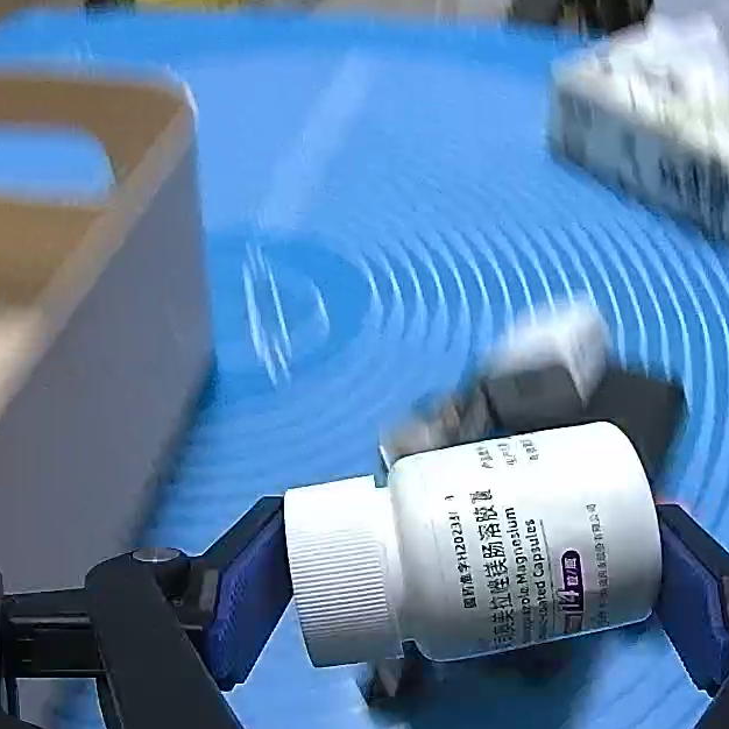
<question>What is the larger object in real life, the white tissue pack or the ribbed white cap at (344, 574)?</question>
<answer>The white tissue pack.</answer>
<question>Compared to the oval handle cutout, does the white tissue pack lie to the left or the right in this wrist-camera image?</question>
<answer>Right.</answer>
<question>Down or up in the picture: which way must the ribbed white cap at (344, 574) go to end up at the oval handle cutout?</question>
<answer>Up.</answer>
